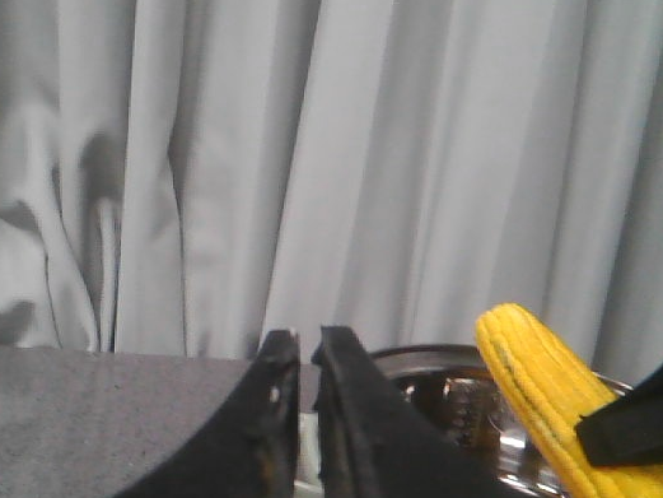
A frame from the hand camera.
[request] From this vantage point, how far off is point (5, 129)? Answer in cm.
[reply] 63.0cm.
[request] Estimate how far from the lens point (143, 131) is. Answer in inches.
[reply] 24.1in.
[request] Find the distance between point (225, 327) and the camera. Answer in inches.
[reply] 27.8in.
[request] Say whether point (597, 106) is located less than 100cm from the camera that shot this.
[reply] Yes.
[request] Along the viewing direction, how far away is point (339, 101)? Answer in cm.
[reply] 63.2cm.
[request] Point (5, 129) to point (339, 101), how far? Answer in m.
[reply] 0.342m.
